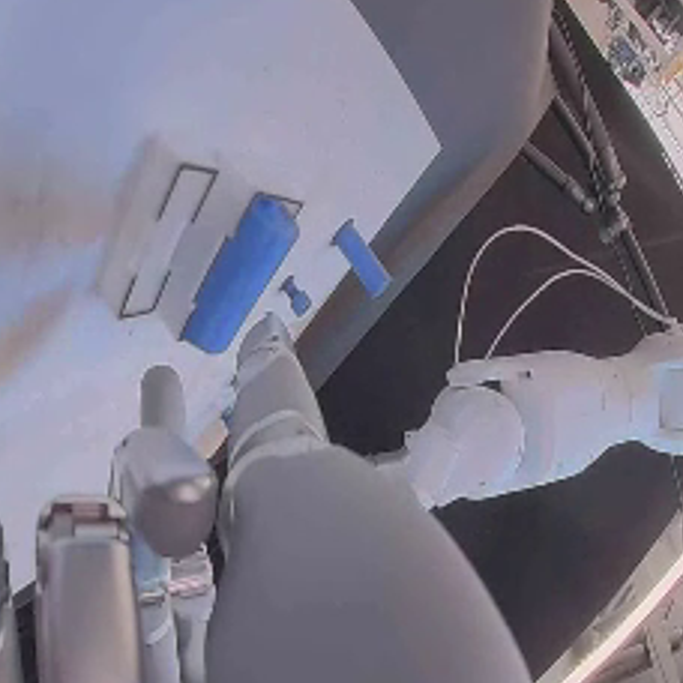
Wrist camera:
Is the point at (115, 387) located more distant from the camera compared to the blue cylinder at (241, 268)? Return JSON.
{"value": true}
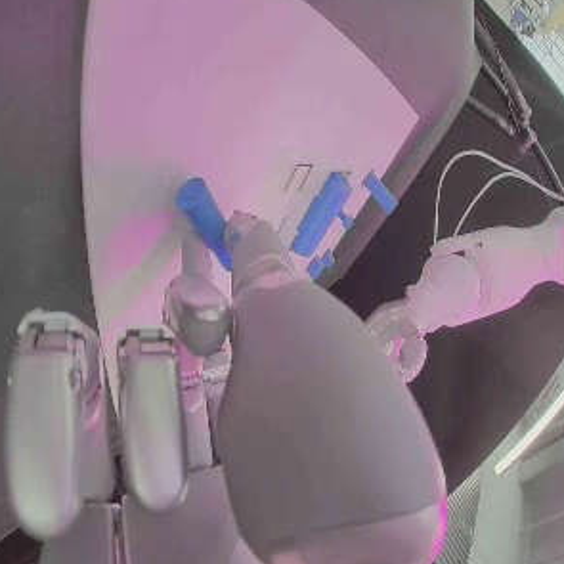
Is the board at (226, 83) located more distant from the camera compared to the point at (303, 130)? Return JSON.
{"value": false}
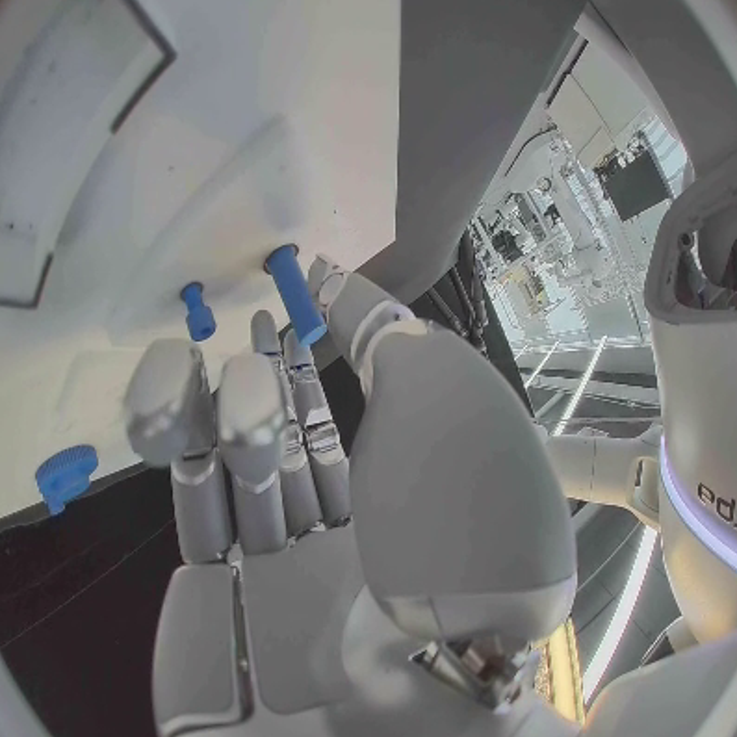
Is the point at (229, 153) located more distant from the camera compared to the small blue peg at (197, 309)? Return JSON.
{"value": false}
